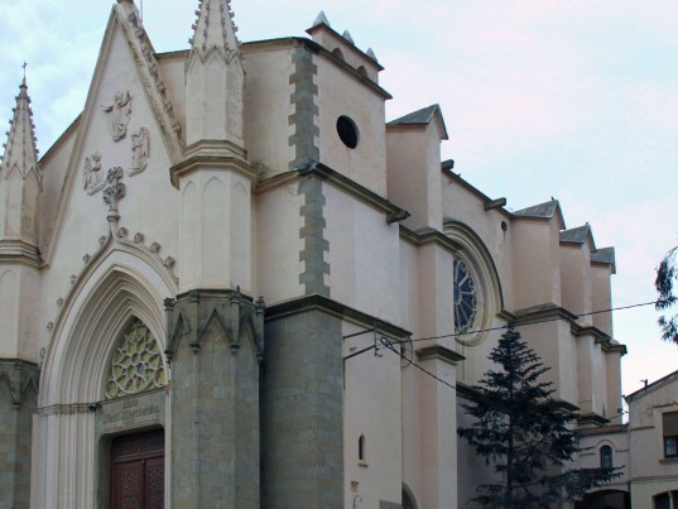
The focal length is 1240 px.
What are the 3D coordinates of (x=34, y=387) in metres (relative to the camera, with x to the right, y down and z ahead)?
(-8.23, 3.58, 33.44)

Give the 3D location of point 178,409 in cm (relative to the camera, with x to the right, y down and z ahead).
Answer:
(-349, 338, 2691)

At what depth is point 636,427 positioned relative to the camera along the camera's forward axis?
39120mm

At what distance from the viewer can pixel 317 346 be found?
27551mm

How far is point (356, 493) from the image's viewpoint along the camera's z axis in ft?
91.3

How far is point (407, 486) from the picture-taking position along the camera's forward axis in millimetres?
30564

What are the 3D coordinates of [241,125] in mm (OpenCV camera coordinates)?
(-2293, -3037, 29247)

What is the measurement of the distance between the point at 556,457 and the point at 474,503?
2724 mm

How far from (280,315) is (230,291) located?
1521 mm

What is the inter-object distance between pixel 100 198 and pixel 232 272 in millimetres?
6783

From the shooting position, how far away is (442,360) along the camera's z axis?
31906 millimetres

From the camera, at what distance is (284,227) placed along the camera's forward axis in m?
29.0

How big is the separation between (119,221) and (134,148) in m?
1.95

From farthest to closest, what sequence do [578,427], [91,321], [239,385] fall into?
1. [578,427]
2. [91,321]
3. [239,385]

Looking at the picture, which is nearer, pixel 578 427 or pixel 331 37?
pixel 331 37

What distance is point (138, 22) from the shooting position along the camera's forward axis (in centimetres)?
3334

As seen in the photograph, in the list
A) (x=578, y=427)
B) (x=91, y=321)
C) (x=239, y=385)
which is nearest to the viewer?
(x=239, y=385)

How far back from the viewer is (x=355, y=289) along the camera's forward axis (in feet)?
96.0

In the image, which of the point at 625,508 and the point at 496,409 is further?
the point at 625,508

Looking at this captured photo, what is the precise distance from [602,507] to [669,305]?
1580 cm

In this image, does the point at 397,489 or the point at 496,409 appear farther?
the point at 496,409

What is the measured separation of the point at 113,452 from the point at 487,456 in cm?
1101

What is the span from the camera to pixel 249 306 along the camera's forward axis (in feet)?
90.9
